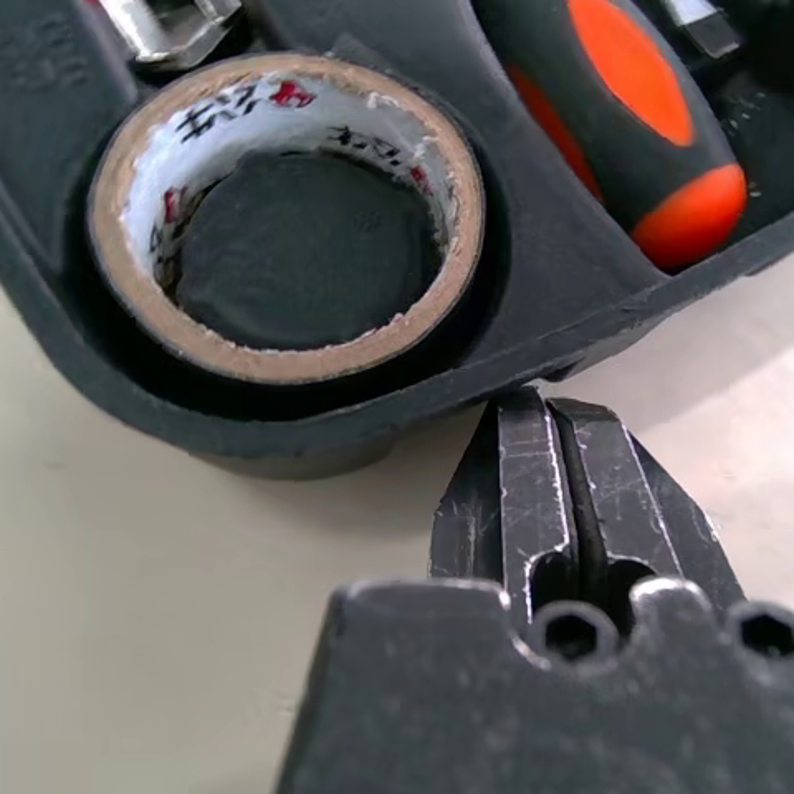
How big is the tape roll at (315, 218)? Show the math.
Actual size ~ 5.4 cm
Edge pixels: (88, 218), (483, 218)
Size in the image = 483 - 88 = 395 px
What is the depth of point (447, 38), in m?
0.110
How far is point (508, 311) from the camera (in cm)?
10.1
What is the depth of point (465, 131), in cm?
10.7
